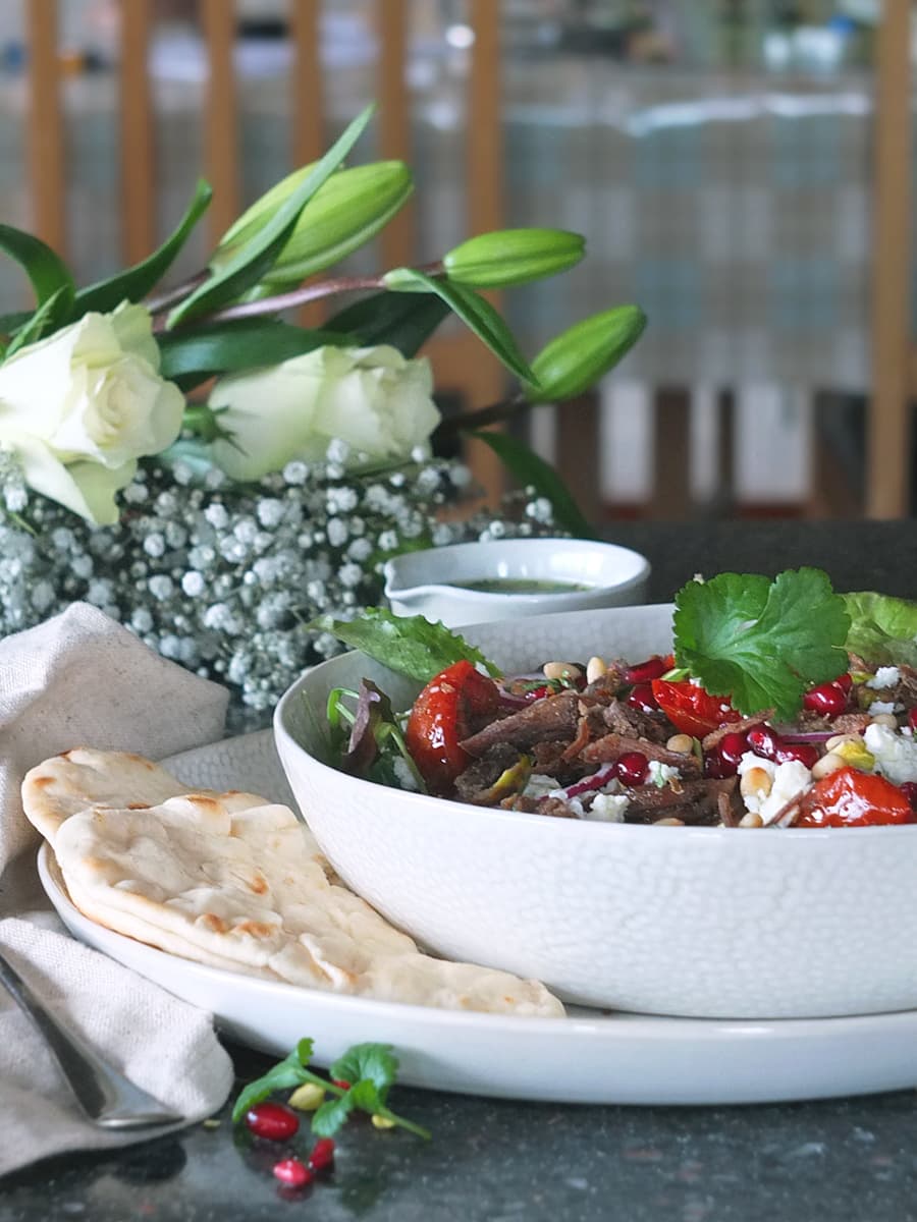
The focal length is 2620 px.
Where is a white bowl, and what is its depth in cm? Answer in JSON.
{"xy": [513, 563], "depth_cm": 97.5}
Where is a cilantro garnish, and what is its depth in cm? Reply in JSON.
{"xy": [344, 1101], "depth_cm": 64.5}
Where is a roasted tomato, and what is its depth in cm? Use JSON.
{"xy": [447, 722], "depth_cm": 76.0}
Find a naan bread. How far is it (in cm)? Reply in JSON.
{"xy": [239, 891], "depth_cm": 72.2}
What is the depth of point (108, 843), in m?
0.728
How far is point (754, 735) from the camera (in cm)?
74.5
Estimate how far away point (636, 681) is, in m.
0.804
